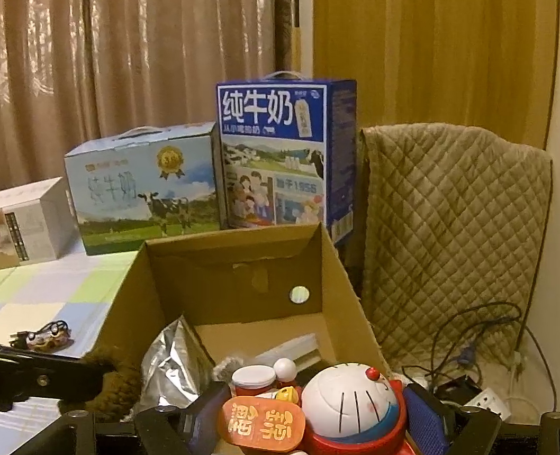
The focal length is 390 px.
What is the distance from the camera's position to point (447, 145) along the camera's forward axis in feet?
2.214

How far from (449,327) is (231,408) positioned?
778 millimetres

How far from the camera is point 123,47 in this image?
1.419 m

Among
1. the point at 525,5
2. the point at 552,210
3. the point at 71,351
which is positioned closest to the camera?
the point at 71,351

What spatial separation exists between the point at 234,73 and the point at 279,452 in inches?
59.33

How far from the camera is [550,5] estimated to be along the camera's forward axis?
1.876ft

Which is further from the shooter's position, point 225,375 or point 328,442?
point 225,375

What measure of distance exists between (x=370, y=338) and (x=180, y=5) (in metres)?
1.536

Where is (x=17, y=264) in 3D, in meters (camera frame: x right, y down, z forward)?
(-0.541, 0.051, 0.685)

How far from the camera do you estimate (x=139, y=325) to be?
1.237 ft

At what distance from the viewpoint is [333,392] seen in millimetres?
111

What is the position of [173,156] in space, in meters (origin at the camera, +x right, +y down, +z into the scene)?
(-0.176, -0.120, 0.637)

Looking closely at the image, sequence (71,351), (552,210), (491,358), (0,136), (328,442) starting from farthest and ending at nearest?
(0,136), (491,358), (552,210), (71,351), (328,442)

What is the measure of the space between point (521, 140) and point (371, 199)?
0.358 meters

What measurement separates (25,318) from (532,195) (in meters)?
0.951

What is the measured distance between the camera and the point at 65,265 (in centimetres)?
67.5

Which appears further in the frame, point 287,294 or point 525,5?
point 525,5

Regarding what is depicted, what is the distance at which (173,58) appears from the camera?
57.23 inches

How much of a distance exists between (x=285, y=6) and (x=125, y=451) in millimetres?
1520

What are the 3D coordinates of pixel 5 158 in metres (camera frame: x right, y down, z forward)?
(-1.320, -0.390, 1.559)

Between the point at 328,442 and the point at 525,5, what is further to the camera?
the point at 525,5

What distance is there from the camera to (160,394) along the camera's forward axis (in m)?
0.318

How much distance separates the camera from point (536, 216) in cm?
69.4
